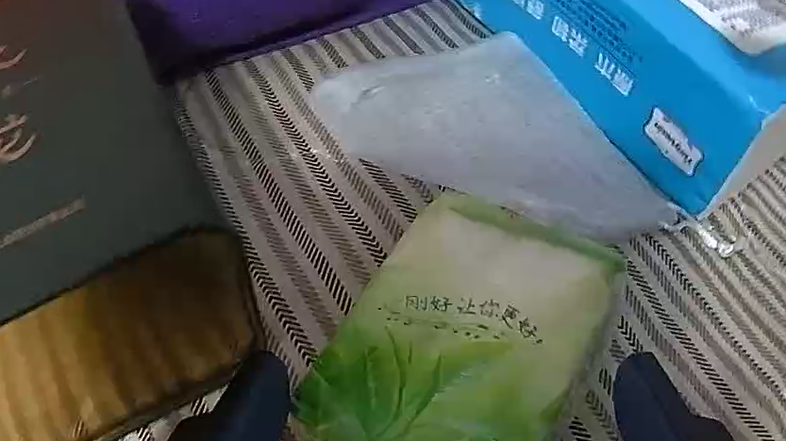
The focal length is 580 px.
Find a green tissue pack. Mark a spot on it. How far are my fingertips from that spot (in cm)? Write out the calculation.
Where the fingertips would meet: pixel (450, 363), depth ≈ 13.1 cm
Green tissue pack: pixel (443, 388), depth ≈ 12.6 cm
Ahead = object depth - fingertip depth = 12.6 - 13.1 = -0.5 cm
Right of the fingertips ≈ -0.2 cm
Down from the fingertips ≈ 0.5 cm
Straight-line distance = √(ahead² + right² + down²) = √((-0.5)² + (-0.2)² + 0.5²) = 0.7 cm
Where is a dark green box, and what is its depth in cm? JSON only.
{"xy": [60, 290], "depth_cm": 8.2}
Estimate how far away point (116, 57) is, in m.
0.118
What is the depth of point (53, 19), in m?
0.122
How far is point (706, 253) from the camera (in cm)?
19.7
